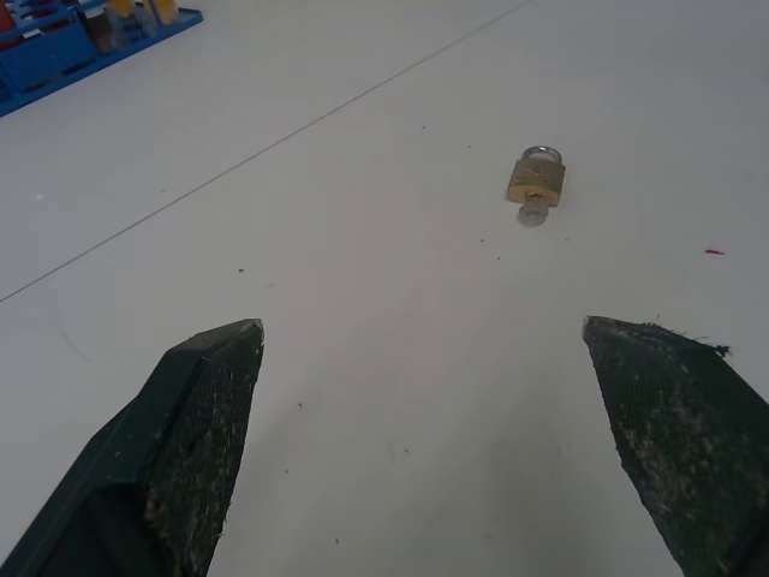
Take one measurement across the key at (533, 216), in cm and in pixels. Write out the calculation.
Real size ≈ 1.3 cm
Opposite edges: (517, 214), (545, 218)
Size in pixels = sqrt((545 - 517)^2 + (218 - 214)^2) = 28 px
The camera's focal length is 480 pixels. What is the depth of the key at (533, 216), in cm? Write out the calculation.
Distance = focal length * real size / size in pixels = 480 * 1.3 / 28 = 22.3 cm
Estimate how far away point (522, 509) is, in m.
0.123
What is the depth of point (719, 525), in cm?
6.3
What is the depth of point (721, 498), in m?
0.063
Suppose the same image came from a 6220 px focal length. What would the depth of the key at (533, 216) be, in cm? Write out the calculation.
Distance = focal length * real size / size in pixels = 6220 * 1.3 / 28 = 288.8 cm
